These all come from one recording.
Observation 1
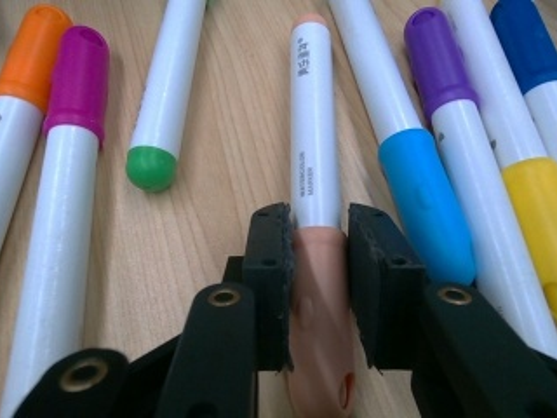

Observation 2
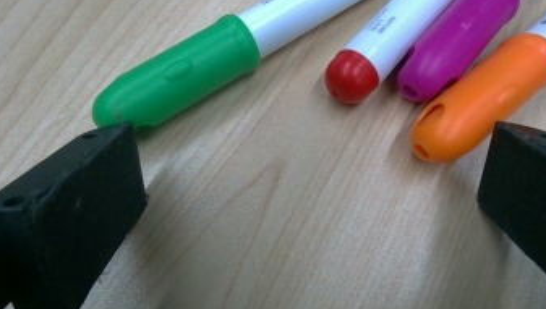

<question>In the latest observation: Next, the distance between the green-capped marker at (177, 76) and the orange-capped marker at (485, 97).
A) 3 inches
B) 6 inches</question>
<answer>A</answer>
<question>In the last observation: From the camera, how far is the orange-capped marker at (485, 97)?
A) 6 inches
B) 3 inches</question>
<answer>B</answer>
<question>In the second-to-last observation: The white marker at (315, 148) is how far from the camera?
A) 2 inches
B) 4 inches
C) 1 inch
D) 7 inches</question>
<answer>B</answer>
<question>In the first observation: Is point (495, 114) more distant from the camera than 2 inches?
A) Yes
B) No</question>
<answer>A</answer>
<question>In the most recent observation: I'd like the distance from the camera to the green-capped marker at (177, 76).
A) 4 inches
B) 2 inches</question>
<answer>A</answer>
